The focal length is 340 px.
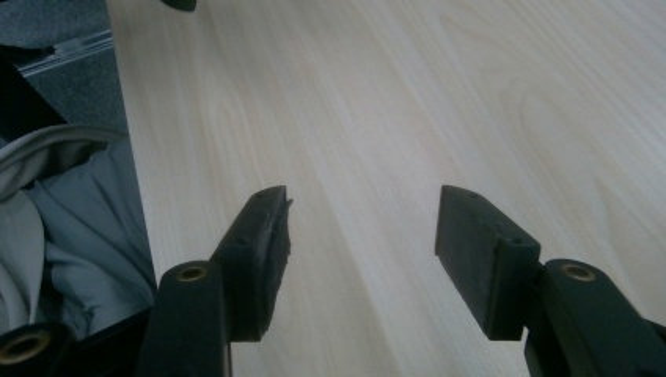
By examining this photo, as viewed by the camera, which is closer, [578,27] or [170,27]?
[578,27]

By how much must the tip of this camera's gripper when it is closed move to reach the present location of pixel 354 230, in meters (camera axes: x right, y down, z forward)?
(0.004, 0.018, 0.087)

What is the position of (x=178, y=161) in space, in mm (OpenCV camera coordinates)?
(-102, -18, 225)

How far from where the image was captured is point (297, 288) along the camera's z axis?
7.39 inches

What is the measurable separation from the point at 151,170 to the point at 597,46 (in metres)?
0.318

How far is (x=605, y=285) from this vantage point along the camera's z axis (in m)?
0.063

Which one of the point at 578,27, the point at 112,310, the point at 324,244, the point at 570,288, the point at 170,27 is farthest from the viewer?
the point at 170,27

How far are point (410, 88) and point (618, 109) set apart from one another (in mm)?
132

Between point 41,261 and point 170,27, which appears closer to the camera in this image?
point 41,261

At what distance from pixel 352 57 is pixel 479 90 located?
9.2 cm

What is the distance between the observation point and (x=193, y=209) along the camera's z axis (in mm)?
210

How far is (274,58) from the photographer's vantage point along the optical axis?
0.835ft

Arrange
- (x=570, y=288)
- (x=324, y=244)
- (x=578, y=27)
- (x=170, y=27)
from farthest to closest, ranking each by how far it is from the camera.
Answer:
1. (x=170, y=27)
2. (x=578, y=27)
3. (x=324, y=244)
4. (x=570, y=288)

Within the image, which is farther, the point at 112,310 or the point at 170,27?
the point at 170,27

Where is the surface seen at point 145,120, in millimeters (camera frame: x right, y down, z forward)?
(-132, -48, 239)

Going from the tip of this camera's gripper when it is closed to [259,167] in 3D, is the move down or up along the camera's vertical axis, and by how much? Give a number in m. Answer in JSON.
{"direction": "up", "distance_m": 0.020}

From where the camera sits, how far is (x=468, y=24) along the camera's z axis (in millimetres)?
255

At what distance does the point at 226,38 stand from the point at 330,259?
0.191 m

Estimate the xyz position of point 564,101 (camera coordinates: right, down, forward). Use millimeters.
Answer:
(153, -57, 223)

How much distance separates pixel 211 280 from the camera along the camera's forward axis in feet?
0.211

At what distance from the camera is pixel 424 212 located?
200 mm

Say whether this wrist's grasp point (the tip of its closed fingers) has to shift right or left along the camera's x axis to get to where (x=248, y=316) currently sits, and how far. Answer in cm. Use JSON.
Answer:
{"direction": "left", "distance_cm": 2.6}

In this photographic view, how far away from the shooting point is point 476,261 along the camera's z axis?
0.258 feet

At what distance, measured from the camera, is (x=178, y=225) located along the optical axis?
0.207 m

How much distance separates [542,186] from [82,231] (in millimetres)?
320

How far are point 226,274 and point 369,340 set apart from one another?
0.420 feet

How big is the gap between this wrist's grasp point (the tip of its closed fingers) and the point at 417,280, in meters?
0.093
